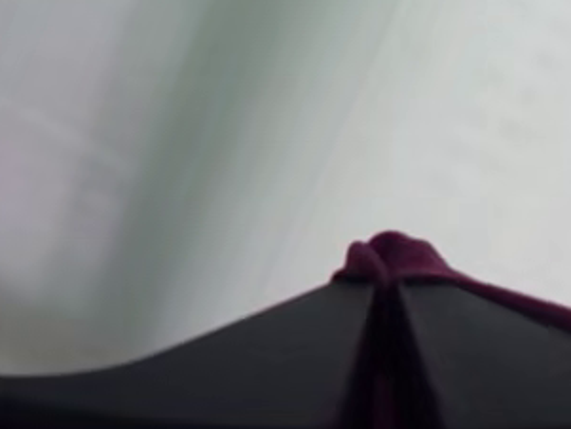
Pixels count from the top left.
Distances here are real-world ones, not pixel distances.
The estimated distance from the spot at <114, 181> to the spot at <224, 249> is 10.3 centimeters.
Straight-line distance, the spot at <568, 90> to the spot at <95, 188>: 37.5 centimeters.
The camera is separated from the spot at <95, 188> by 51.9 centimeters.
Comparing the spot at <114, 181> and the spot at <568, 90>, the smaller distance from the camera belongs to the spot at <568, 90>.
The spot at <471, 257> appears at a camera distance of 48.4 centimeters.
